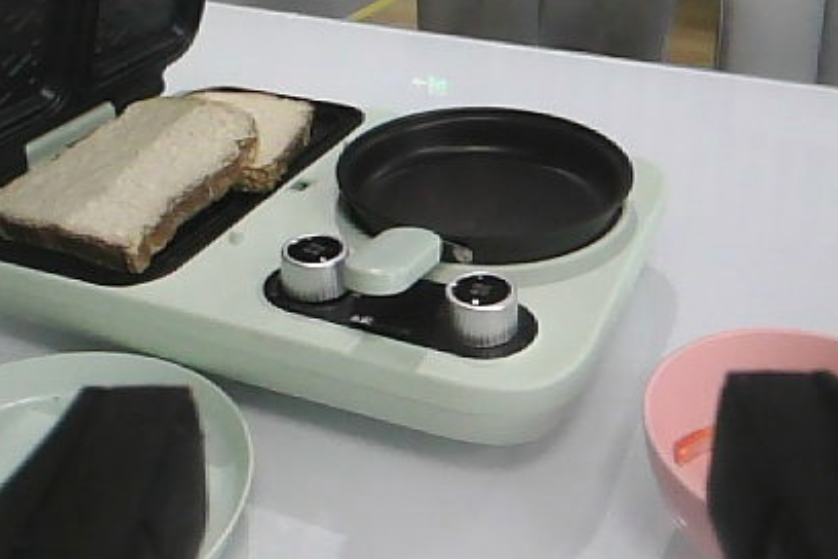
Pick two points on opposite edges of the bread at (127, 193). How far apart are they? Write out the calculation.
True size ≈ 13.3 cm
Edge pixels: (44, 246), (249, 117)
Size in the image = √((249 - 44)² + (246 - 117)²) = 242 px
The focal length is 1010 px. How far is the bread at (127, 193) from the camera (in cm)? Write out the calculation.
Distance = focal length · true size / size in the image = 1010 · 13.3 / 242 = 55.5 cm
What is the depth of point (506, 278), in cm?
48.6
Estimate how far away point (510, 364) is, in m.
0.428
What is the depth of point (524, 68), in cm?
92.8
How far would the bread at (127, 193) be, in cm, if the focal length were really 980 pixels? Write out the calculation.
Distance = focal length · true size / size in the image = 980 · 13.3 / 242 = 53.9 cm
